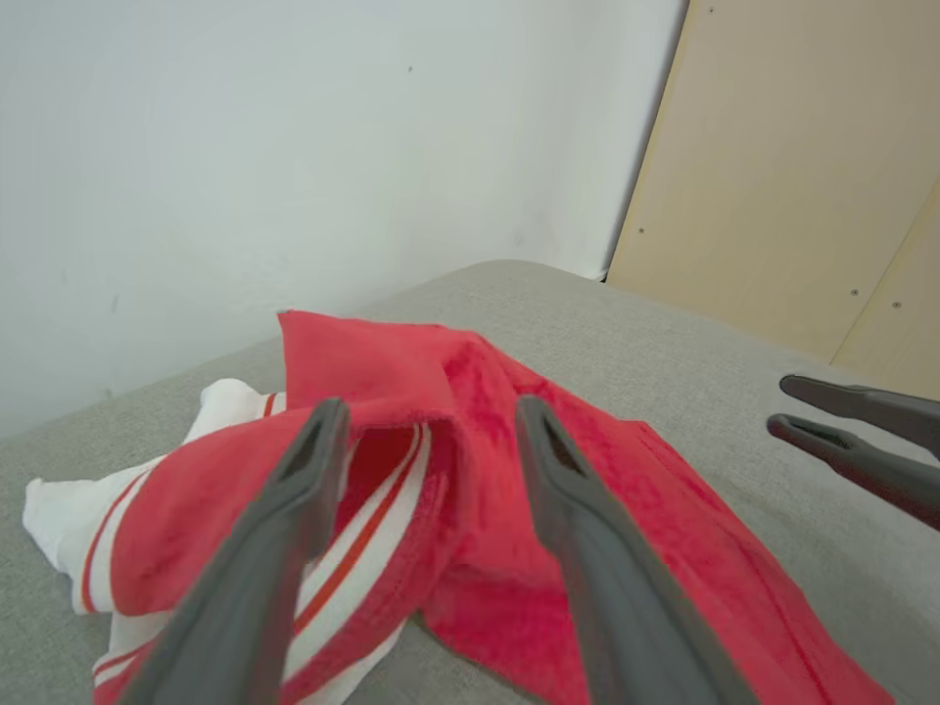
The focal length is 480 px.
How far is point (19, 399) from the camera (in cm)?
40.3
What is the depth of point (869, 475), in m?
0.170
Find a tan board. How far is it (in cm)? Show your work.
Location: (822, 99)
Opposite edges: (666, 88), (933, 182)
Size in pixels = sqrt((933 - 666)**2 + (182 - 88)**2) = 283 px
Actual size ~ 53.2 cm
Distance = focal length * actual size / size in pixels = 480 * 53.2 / 283 = 90.2 cm
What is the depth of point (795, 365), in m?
0.447
